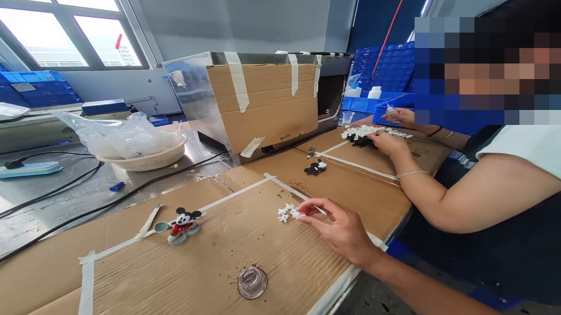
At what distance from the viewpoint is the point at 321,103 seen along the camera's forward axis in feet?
2.61

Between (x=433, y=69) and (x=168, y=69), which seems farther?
(x=433, y=69)

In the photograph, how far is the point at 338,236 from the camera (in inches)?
9.38

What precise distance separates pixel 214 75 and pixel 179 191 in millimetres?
388

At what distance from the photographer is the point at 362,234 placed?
24.3 centimetres

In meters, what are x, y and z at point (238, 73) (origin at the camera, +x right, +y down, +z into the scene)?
(-0.096, -0.254, 0.365)

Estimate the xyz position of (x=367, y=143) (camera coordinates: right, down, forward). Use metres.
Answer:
(0.315, -0.071, 0.625)

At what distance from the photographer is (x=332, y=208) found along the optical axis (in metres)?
0.25

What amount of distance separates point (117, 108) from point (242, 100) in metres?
1.06

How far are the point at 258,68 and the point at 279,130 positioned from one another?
22.2cm

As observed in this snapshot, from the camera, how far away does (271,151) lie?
22.43 inches

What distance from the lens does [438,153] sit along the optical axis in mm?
578

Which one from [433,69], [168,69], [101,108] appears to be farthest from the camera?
[101,108]

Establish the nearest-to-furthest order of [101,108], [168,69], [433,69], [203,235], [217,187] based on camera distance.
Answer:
1. [203,235]
2. [217,187]
3. [168,69]
4. [433,69]
5. [101,108]

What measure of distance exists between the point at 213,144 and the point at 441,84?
1.06m

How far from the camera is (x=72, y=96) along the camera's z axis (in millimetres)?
1906

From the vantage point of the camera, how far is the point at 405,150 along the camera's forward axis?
0.46 meters

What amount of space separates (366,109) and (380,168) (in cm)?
72.8

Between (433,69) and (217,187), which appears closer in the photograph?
(217,187)

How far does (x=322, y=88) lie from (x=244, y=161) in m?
0.55

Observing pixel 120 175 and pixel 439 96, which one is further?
pixel 439 96

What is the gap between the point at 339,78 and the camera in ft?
2.26

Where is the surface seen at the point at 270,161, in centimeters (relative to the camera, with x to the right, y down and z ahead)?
(-3.6, 1.5, 56.3)
